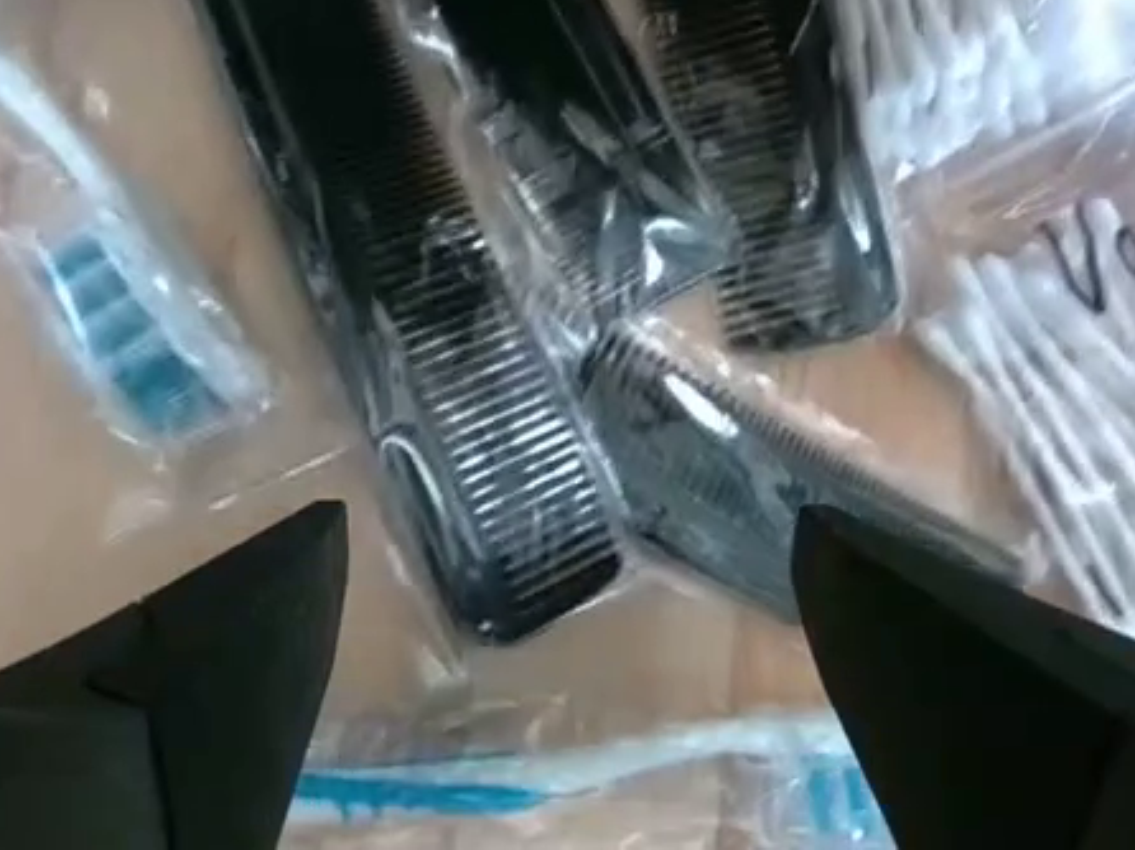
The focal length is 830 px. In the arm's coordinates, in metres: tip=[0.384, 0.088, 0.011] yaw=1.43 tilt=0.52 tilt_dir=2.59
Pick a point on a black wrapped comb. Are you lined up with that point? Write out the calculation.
Black wrapped comb: pixel (446, 367)
Spot straight below the gripper: (532, 529)
Error right in the image ≈ -0.015 m
Error up in the image ≈ 0.024 m
Image right, in the arm's axes = (cos(yaw), sin(yaw)) = (cos(1.43), sin(1.43)) = (0.140, 0.990)
Image up, in the arm's axes = (-sin(yaw), cos(yaw)) = (-0.990, 0.140)
Move = error right × image right + error up × image up = -0.015 × (0.140, 0.990) + 0.024 × (-0.990, 0.140) = (-0.026, -0.011) m
Target = tip + move = (0.384, 0.088) + (-0.026, -0.011) = (0.358, 0.077) m
Distance to move = √((-0.026)² + (-0.011)²) = 0.028 m
Lined up (within 0.02 m)? 0.028 ≥ 0.02, so no
